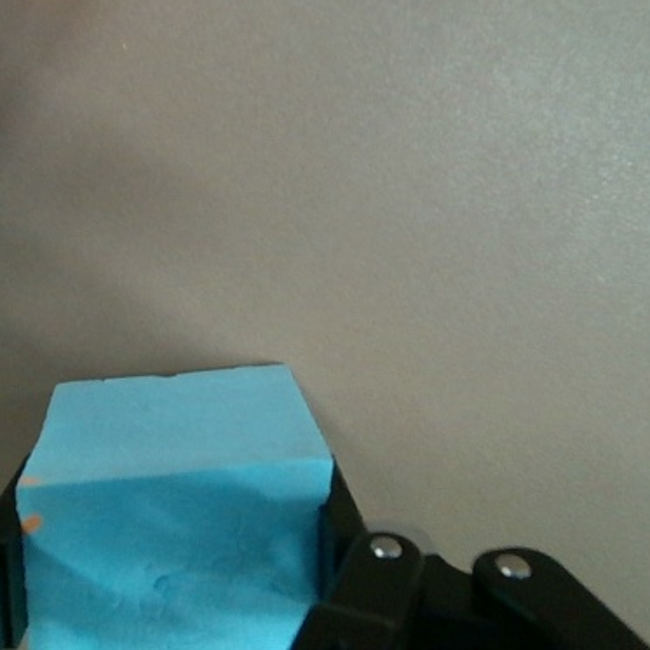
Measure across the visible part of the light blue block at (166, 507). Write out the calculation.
Physical size ≈ 5.5 cm
Opposite edges: (18, 507), (318, 507)
Apparent size = 318 − 18 = 300 px
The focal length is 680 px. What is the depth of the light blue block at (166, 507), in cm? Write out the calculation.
Distance = focal length × physical size / apparent size = 680 × 5.5 / 300 = 12.5 cm
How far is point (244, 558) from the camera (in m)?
0.13
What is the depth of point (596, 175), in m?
0.17
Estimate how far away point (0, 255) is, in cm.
17.8
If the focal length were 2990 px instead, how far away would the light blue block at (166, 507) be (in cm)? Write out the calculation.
Distance = focal length × physical size / apparent size = 2990 × 5.5 / 300 = 54.8 cm
